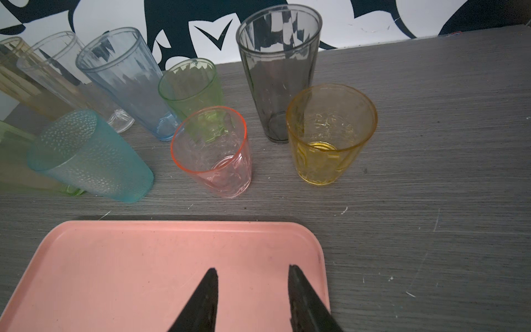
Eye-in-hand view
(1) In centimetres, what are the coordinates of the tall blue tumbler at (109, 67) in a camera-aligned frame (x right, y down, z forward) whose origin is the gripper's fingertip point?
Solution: (-16.4, -15.8, 11.8)
